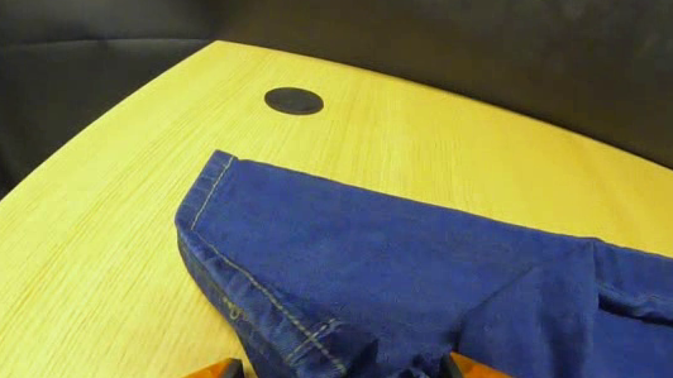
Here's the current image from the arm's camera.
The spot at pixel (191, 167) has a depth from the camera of 0.264 m.
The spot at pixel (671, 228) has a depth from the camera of 0.322 m.
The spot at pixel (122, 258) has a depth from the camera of 0.193 m.
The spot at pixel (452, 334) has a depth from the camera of 0.180 m.
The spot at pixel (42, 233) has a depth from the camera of 0.192 m.
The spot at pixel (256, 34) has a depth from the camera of 0.454 m.
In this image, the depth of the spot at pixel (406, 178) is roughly 0.302 m.
